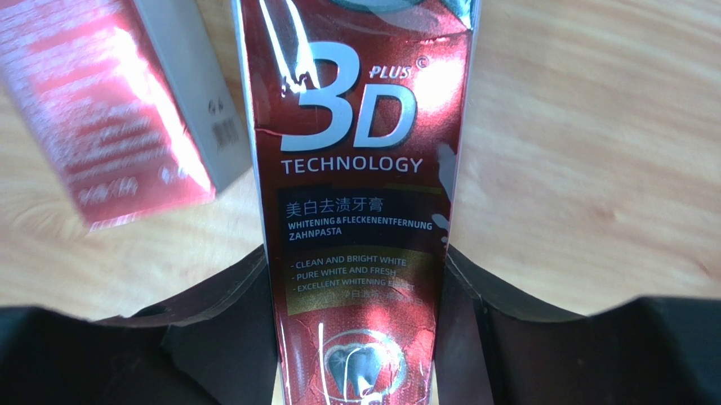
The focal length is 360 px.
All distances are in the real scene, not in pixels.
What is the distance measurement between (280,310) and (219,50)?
0.106 meters

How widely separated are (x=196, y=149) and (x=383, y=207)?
66mm

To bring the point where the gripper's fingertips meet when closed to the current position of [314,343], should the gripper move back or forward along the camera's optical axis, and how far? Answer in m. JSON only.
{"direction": "back", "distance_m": 0.028}

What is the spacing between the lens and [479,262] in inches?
6.73

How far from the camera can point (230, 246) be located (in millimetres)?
181

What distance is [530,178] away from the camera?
15.4cm

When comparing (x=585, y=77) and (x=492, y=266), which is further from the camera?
(x=492, y=266)

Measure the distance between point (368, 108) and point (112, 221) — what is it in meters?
0.107

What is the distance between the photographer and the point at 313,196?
10.1cm

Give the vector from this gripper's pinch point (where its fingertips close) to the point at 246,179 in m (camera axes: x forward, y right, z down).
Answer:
(0.018, -0.050, -0.027)

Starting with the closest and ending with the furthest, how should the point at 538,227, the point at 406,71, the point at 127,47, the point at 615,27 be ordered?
the point at 406,71 → the point at 127,47 → the point at 615,27 → the point at 538,227

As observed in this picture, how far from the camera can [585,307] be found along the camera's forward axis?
0.174 meters

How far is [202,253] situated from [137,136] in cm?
7.9

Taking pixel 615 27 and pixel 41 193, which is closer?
pixel 615 27

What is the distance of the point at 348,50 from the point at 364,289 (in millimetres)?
69

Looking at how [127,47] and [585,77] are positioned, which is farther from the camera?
[585,77]

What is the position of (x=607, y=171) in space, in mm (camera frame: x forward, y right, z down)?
(150, 105, -12)

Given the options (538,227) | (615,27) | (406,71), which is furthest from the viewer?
(538,227)

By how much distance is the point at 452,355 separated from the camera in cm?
9.4

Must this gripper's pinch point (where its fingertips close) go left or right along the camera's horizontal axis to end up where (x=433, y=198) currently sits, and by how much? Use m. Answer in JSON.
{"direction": "right", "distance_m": 0.022}

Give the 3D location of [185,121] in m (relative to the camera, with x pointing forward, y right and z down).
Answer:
(0.117, -0.055, -0.026)

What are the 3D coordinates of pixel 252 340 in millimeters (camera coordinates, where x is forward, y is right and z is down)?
(95, -27, 37)

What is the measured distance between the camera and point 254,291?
0.097 meters

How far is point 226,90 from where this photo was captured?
150 millimetres

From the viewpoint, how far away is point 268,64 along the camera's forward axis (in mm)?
87

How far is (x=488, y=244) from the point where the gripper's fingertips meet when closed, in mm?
64
